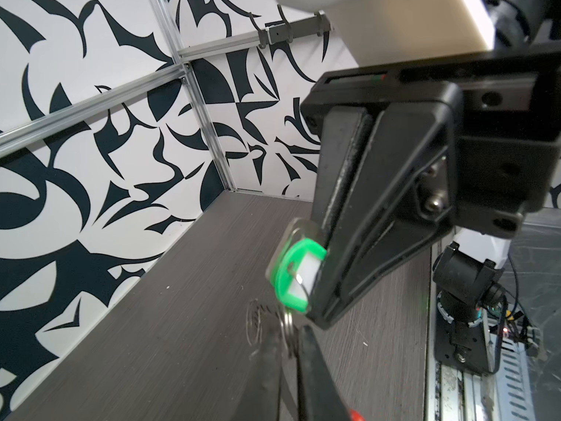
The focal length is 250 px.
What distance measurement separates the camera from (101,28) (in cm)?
58.5

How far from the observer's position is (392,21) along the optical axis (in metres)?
0.086

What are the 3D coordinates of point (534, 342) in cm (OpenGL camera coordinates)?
(40.6, -19.7, -38.9)

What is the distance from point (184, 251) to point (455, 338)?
27.05 inches

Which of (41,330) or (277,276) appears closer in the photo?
(277,276)

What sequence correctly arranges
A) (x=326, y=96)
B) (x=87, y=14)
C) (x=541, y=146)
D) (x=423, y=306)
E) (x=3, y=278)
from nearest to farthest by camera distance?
(x=541, y=146) → (x=326, y=96) → (x=423, y=306) → (x=3, y=278) → (x=87, y=14)

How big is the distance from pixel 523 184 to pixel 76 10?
810 millimetres

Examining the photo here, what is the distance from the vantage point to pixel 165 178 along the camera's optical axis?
79.2 centimetres

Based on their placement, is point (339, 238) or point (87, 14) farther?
point (87, 14)

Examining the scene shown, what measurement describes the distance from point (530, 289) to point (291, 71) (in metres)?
0.674

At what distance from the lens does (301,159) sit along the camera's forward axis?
79.8 centimetres

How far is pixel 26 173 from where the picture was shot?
1.711 feet

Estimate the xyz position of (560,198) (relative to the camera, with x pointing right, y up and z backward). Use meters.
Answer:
(0.639, 0.026, -0.543)

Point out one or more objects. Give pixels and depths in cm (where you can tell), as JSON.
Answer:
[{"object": "green-tagged key", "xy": [294, 273], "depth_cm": 8.3}, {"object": "keyring", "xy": [288, 325]}]

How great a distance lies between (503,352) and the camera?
15.43 inches

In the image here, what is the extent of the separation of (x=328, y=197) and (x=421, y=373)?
44.7 centimetres

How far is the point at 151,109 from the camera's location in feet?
2.376

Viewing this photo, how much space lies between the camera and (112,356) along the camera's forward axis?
0.563 metres
